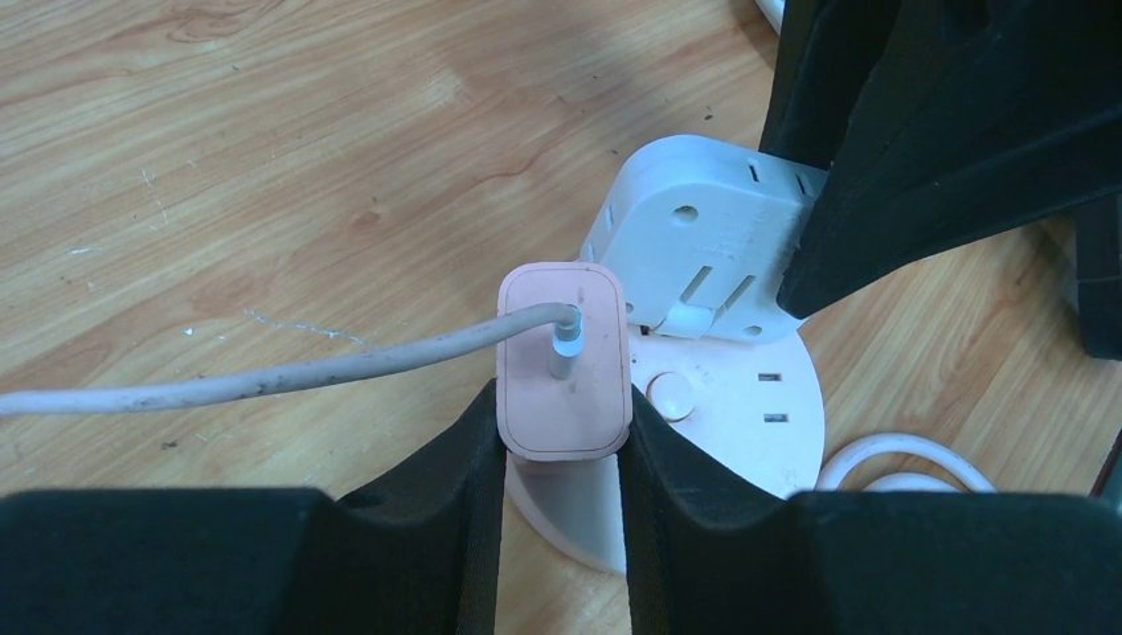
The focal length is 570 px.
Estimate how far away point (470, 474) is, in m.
0.086
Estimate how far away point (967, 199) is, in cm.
11.5
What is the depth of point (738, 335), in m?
0.164
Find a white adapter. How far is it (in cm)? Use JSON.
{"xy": [699, 224], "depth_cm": 12.5}
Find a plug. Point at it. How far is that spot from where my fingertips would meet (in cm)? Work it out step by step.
Where the fingertips would meet: pixel (568, 394), depth ≈ 14.9 cm
Plug: pixel (562, 409), depth ≈ 11.2 cm
Forward = object depth − fingertip depth = 11.2 − 14.9 = -3.7 cm
Right of the fingertips ≈ -0.1 cm
Down from the fingertips ≈ -0.2 cm
Distance = √(forward² + right² + down²) = √((-3.7)² + (-0.1)² + (-0.2)²) = 3.7 cm
